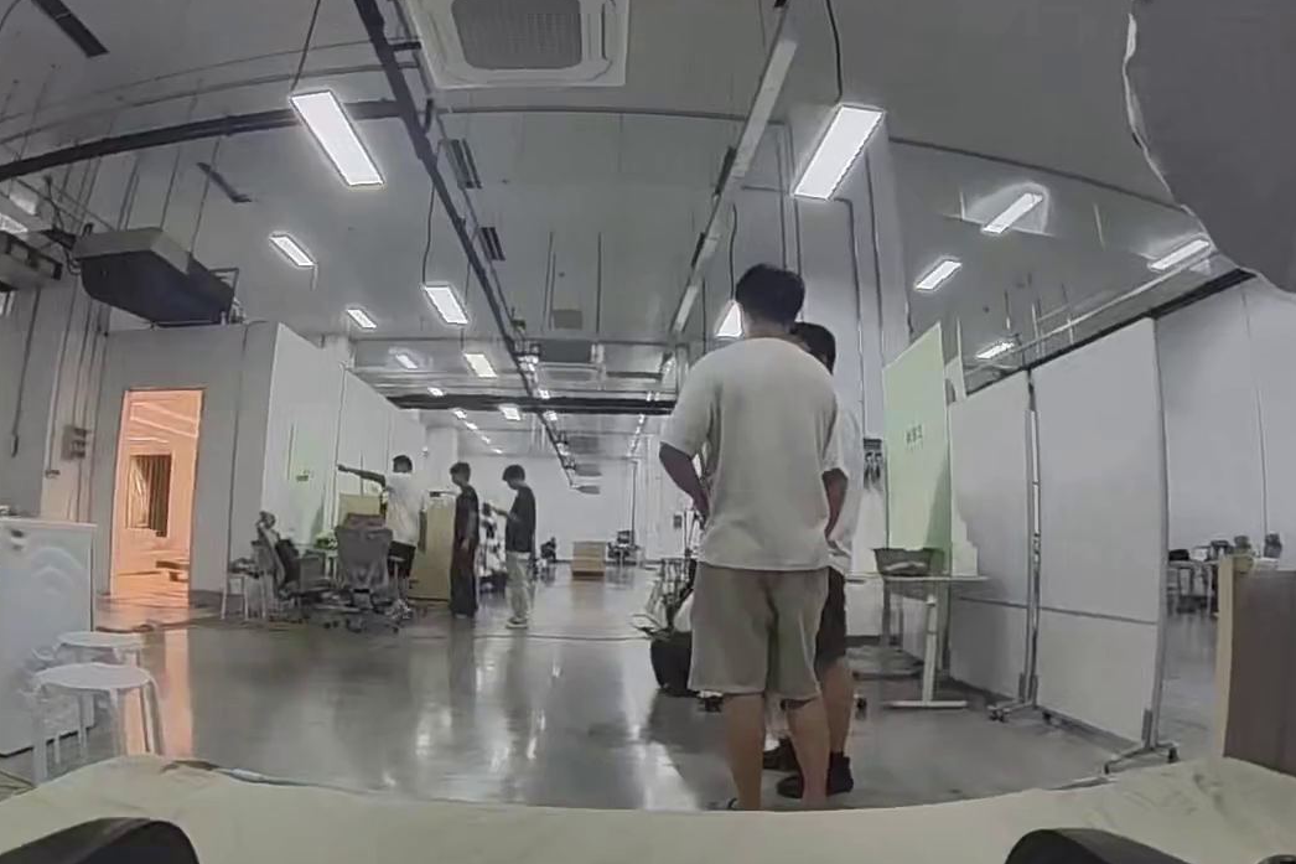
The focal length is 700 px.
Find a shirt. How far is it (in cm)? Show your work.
Pixel: (758, 407)
Opposite edges: (753, 337), (753, 569)
Size in the image = 569 - 337 = 232 px
True size: about 69.4 cm
Distance = focal length * true size / size in the image = 700 * 69.4 / 232 = 209.4 cm
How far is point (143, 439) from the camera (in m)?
6.325
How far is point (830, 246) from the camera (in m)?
6.182
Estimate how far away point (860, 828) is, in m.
0.872
